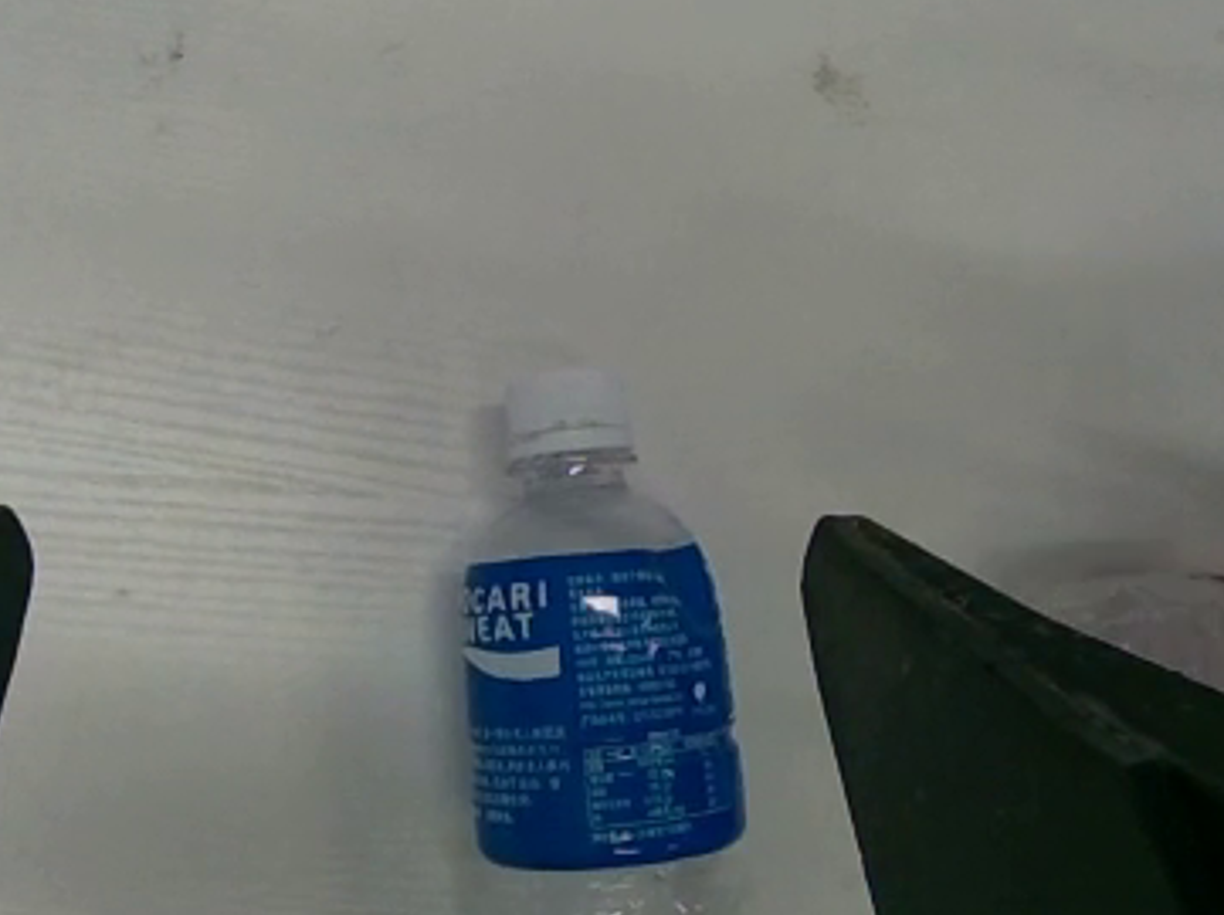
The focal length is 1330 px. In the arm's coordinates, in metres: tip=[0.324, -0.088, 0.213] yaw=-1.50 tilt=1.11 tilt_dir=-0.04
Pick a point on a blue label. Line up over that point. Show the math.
Blue label: at (595, 652)
Spot straight below the gripper: (276, 617)
Error right in the picture ~ 0.065 m
Error up in the picture ~ -0.009 m
Picture right, in the arm's axes = (cos(yaw), sin(yaw)) = (cos(-1.50), sin(-1.50)) = (0.071, -0.997)
Picture up, in the arm's axes = (-sin(yaw), cos(yaw)) = (0.997, 0.071)
Move = error right * picture right + error up * picture up = 0.065 * (0.071, -0.997) + (-0.009) * (0.997, 0.071) = (-0.004, -0.065) m
Goal = tip + move = (0.324, -0.088) + (-0.004, -0.065) = (0.320, -0.153) m
Distance to move = sqrt((-0.004)**2 + (-0.065)**2) = 0.065 m
Already lined up (within 0.02 m)? 0.065 >= 0.02, so no
